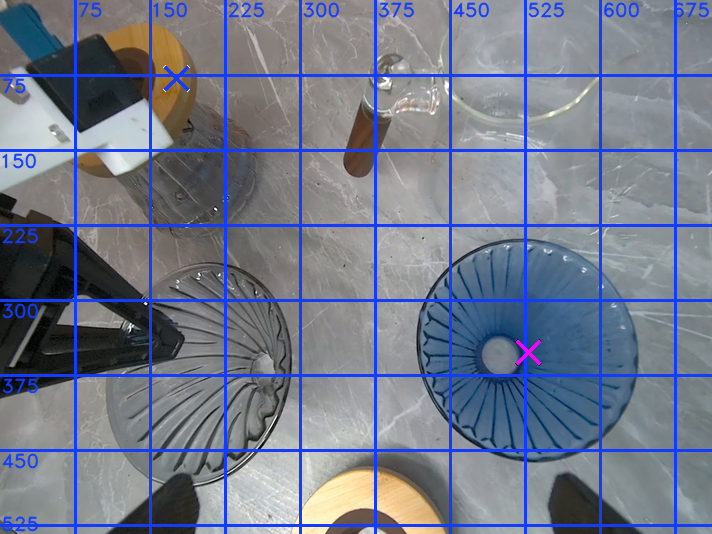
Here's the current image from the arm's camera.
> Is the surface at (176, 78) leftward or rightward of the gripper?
left
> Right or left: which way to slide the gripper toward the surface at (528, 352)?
right
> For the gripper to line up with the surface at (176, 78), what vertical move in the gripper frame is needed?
10 cm up
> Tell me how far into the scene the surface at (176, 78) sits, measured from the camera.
21 cm
